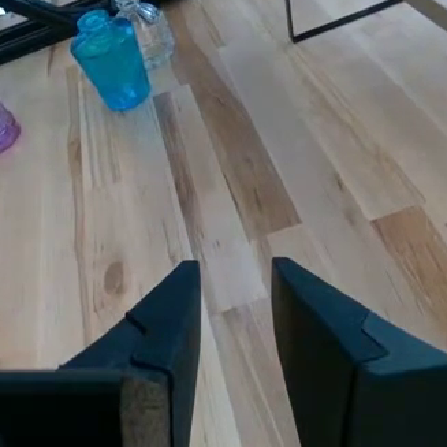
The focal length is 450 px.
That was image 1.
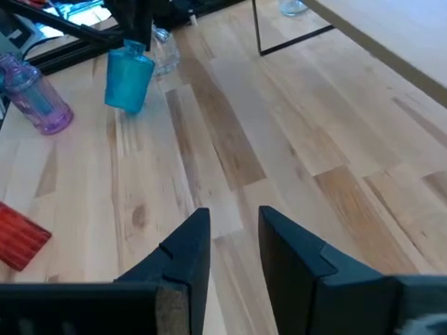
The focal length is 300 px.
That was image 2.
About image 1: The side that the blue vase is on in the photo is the left.
